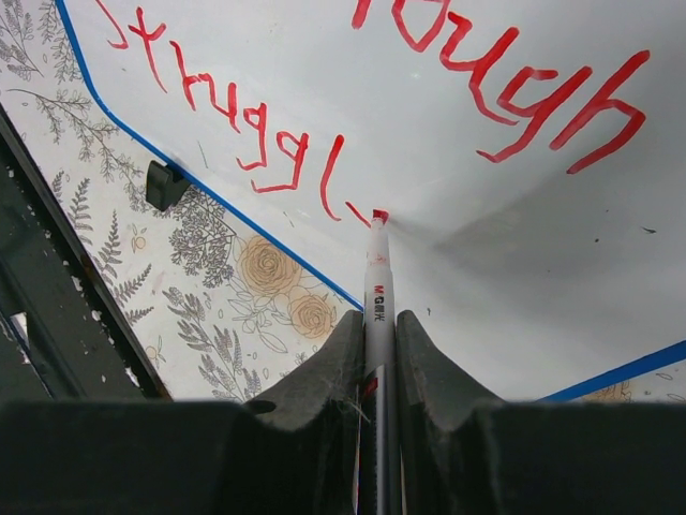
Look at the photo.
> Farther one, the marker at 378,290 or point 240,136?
point 240,136
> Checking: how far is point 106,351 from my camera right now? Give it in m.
0.323
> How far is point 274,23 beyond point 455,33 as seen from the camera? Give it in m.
0.037
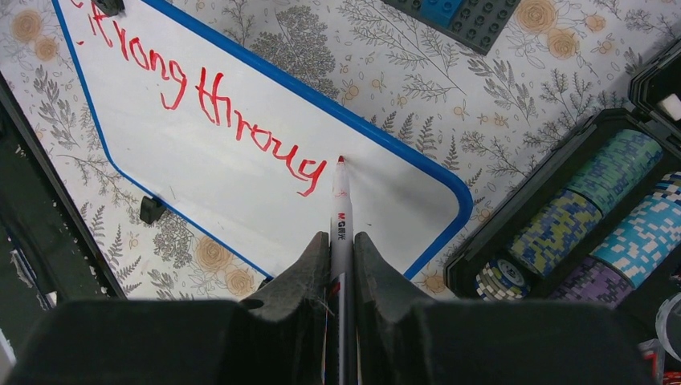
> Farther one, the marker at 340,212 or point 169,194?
point 169,194
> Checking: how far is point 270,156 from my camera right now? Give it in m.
0.219
